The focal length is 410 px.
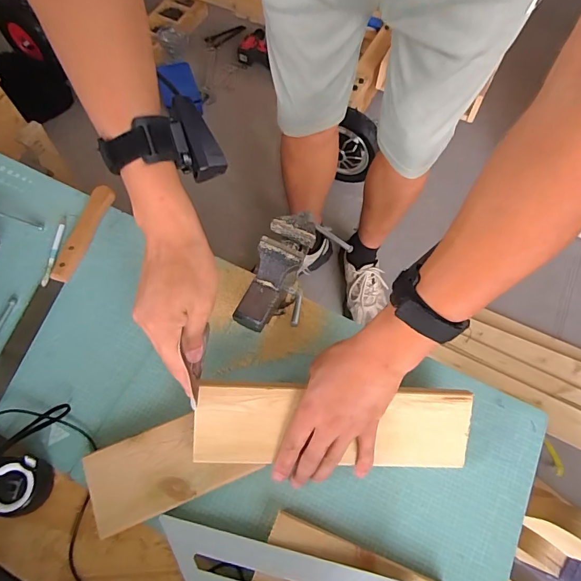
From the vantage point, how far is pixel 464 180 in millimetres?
1238

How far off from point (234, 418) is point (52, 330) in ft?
0.841

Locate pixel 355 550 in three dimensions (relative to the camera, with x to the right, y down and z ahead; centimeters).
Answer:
(6.5, 25.8, 40.3)

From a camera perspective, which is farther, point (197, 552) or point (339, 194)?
point (339, 194)

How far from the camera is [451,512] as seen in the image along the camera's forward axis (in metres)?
0.431

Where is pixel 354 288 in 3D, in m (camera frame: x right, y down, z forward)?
(0.160, -0.003, 1.026)

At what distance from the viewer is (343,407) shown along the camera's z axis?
377 mm

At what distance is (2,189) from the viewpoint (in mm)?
591

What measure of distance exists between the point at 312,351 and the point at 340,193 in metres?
0.821

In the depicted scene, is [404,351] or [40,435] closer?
[404,351]

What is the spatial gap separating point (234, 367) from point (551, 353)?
3.007 feet

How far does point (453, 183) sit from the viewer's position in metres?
1.246

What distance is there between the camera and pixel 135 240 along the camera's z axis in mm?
559

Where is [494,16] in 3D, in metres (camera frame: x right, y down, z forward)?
(0.227, -0.304, 0.461)

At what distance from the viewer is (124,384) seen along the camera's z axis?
48.6 cm

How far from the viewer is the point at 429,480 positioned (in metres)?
0.445

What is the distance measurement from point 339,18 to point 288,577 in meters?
0.644

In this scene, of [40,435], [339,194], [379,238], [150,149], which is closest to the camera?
[150,149]

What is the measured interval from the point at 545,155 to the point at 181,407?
410mm

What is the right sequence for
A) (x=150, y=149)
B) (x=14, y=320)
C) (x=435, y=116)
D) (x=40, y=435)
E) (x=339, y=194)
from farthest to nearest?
(x=339, y=194) → (x=435, y=116) → (x=14, y=320) → (x=40, y=435) → (x=150, y=149)

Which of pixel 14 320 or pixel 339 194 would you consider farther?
pixel 339 194

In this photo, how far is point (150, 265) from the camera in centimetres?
35.1

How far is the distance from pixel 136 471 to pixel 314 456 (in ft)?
0.605
